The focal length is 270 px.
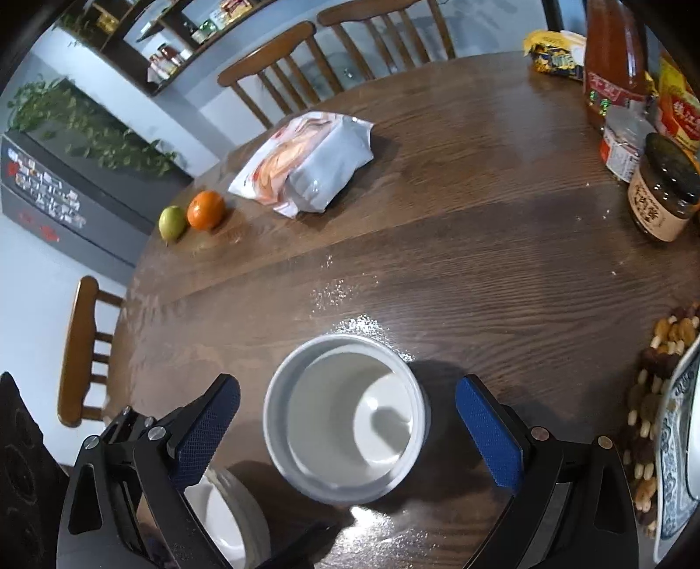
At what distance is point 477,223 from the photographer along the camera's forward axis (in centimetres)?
17.7

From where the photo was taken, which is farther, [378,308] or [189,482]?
[378,308]

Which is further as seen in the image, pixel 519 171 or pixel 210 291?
pixel 210 291

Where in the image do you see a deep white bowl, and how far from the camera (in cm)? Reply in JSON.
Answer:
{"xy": [345, 420], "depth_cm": 16.3}

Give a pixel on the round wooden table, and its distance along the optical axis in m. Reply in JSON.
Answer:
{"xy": [481, 272], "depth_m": 0.165}

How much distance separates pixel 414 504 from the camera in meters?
0.128

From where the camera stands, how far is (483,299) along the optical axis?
6.22 inches

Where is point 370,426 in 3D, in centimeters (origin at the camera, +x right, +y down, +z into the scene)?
(1.4, 8.2, 15.9)

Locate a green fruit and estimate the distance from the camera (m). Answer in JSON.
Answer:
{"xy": [173, 223], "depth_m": 0.382}

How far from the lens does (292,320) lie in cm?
22.2

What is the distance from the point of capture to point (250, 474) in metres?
0.185

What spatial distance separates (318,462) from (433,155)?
0.260 m

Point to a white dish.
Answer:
(228, 516)

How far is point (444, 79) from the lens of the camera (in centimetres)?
26.1

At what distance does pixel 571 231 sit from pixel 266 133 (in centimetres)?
49.0

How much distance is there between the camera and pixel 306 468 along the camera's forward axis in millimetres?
115

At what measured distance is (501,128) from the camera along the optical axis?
19.5 cm

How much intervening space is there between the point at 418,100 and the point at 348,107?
110 millimetres

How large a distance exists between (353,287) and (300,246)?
0.251 feet

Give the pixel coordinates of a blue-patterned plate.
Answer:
(677,437)

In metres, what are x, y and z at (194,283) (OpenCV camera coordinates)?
(-0.210, -0.021, 0.327)

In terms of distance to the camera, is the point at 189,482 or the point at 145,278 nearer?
the point at 189,482

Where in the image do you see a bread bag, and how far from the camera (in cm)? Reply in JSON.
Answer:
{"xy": [306, 161], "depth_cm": 20.3}
